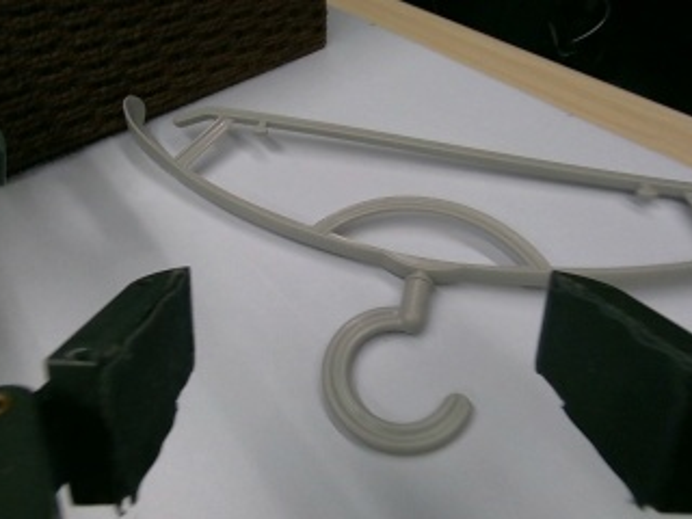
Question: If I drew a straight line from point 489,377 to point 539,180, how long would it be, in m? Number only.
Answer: 0.142

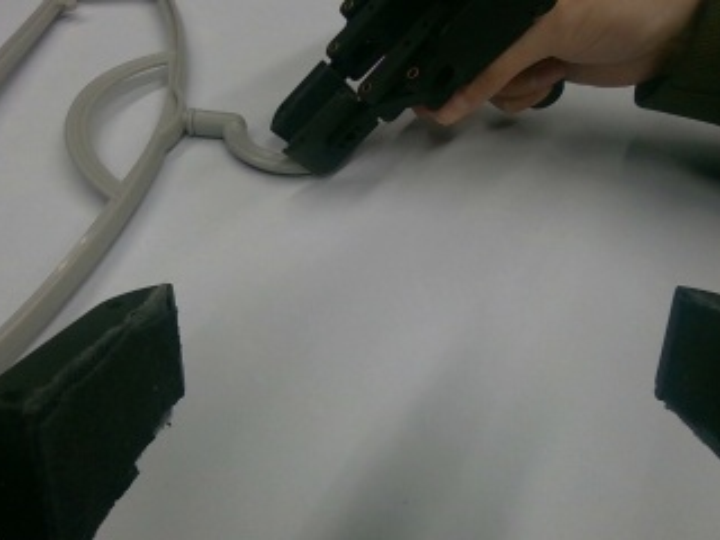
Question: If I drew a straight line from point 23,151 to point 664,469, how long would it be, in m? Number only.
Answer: 0.310

